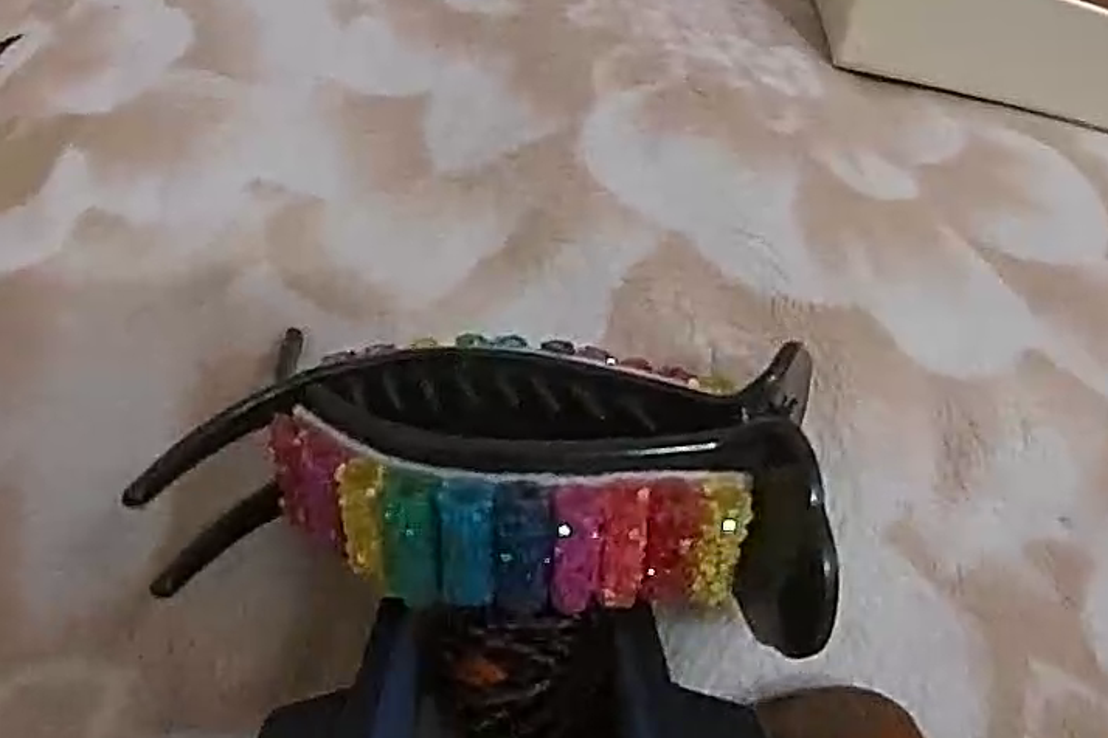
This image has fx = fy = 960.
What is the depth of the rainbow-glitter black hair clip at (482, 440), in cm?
11.4
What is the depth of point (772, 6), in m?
0.22
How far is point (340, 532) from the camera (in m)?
0.11
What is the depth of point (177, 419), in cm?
14.0
